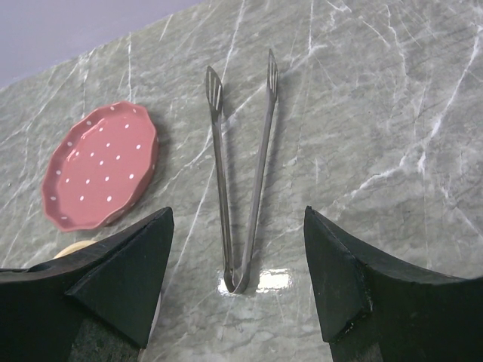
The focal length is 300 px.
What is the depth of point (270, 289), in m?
0.274
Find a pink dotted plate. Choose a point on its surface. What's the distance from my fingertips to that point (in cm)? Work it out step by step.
Where the fingertips would meet: at (236, 216), depth ≈ 14.9 cm
Pink dotted plate: at (101, 166), depth ≈ 41.5 cm
Ahead = object depth − fingertip depth = 41.5 − 14.9 = 26.6 cm
Right of the fingertips ≈ -19.9 cm
Down from the fingertips ≈ -3.6 cm
Total distance = √(ahead² + right² + down²) = √(26.6² + (-19.9)² + (-3.6)²) = 33.4 cm
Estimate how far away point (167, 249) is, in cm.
14.0
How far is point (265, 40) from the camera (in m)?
0.412
